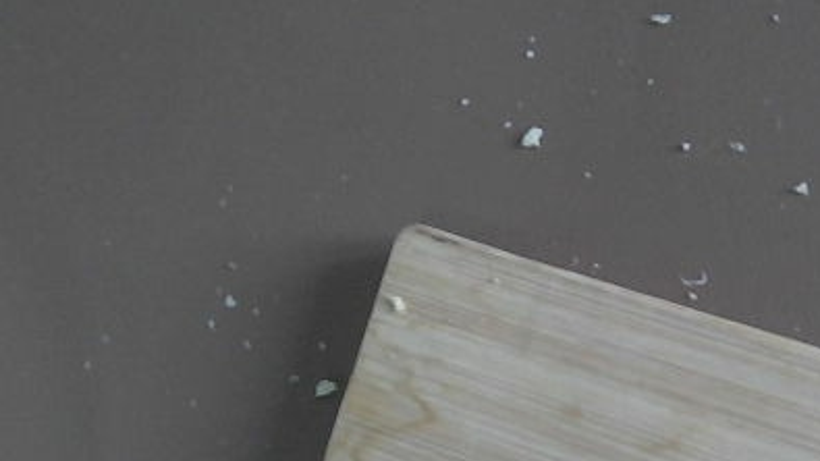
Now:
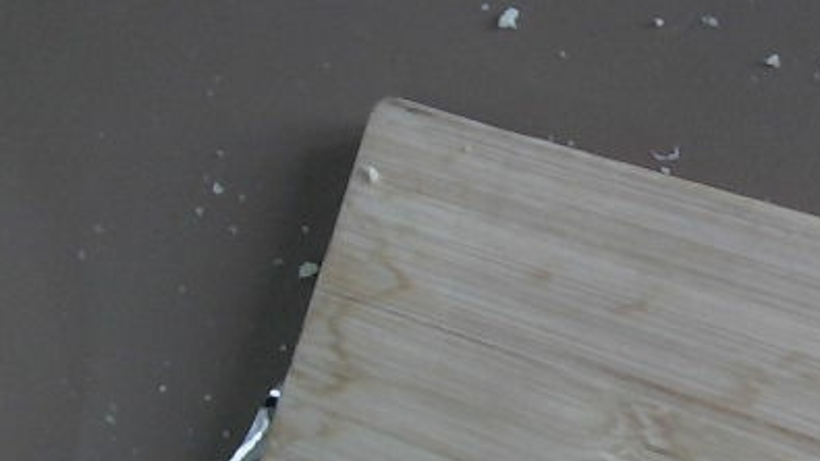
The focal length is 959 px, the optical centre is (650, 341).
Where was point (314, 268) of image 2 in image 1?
[333, 389]
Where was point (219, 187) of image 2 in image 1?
[231, 300]
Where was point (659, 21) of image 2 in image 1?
[686, 145]
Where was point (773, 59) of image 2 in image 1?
[802, 187]
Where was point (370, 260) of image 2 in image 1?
[395, 391]
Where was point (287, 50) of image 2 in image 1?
[303, 161]
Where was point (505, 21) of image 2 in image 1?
[529, 140]
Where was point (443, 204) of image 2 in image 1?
[470, 335]
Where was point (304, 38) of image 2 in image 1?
[320, 149]
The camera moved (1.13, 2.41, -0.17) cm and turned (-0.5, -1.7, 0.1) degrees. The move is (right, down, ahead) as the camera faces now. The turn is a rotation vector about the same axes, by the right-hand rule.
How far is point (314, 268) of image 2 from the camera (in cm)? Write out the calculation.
Same point in image 1: (333, 389)
Lens distortion: small
With the camera's turn undone = (333, 389) rotated by (0.5, 1.7, -0.1) degrees = (364, 381)
Shift in y = 381 - 268 = 113 px
Pixels from centre = 381 - 341 = 40 px
Depth = (focal length × move down - pixels from centre × move ahead) / shift = (959 × 2.41 - 40 × (-0.17)) / 113 = (2311.19 - (-6.8)) / 113 = 2317.99 / 113 = 20.5 cm
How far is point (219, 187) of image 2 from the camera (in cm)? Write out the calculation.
Same point in image 1: (231, 300)
Lens distortion: small
With the camera's turn undone = (231, 300) rotated by (0.5, 1.7, -0.1) degrees = (264, 293)
Shift in y = 293 - 187 = 106 px
Pixels from centre = 293 - 341 = -48 px
Depth = (focal length × move down - pixels from centre × move ahead) / shift = (959 × 2.41 - (-48) × (-0.17)) / 106 = (2311.19 - 8.16) / 106 = 2303.03 / 106 = 21.7 cm
